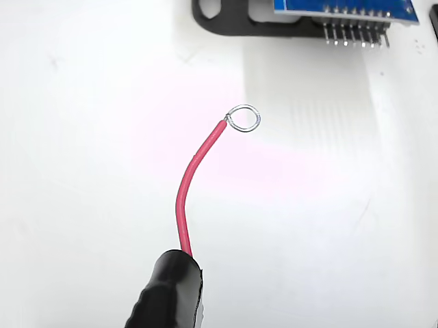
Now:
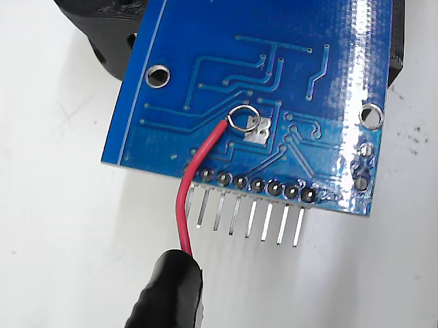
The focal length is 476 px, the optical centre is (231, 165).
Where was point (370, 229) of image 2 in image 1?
[408, 95]
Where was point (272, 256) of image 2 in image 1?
[354, 117]
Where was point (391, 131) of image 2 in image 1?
[399, 43]
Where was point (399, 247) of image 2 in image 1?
[430, 103]
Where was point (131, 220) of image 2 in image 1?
[248, 111]
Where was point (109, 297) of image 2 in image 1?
[243, 168]
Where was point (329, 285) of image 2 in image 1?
[397, 130]
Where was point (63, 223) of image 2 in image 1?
[192, 125]
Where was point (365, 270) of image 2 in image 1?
[415, 118]
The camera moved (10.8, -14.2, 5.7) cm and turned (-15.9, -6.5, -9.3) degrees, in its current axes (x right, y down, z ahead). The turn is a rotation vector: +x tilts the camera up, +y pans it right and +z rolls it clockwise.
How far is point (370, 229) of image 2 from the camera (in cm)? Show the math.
Match in image 1: (408, 95)
Lens distortion: too large to triangulate
Depth by eye ≈ 22.1 cm
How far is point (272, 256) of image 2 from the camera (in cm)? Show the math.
Match in image 1: (354, 117)
Lens distortion: too large to triangulate
Depth by eye ≈ 22.2 cm
